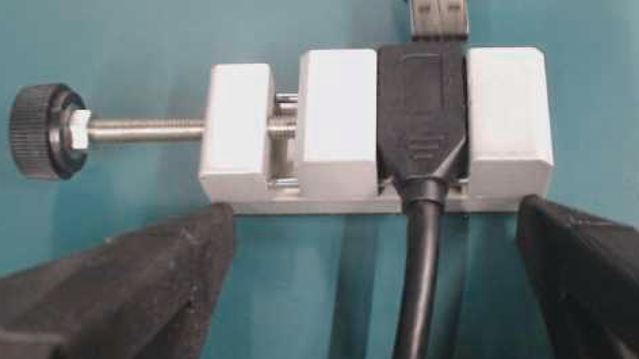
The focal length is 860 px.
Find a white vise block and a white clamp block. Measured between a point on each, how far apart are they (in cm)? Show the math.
White vise block: pixel (234, 148), depth ≈ 16.2 cm
White clamp block: pixel (508, 104), depth ≈ 15.7 cm
Gap in the image plane ≈ 5.1 cm
Depth gap = 16.2 − 15.7 = 0.5 cm
Straight-line distance = √(gap in the image plane² + depth gap²) = √(5.1² + 0.5²) = 5.1 cm
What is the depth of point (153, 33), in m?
0.187
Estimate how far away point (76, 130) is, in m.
0.156
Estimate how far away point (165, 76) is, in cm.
18.2
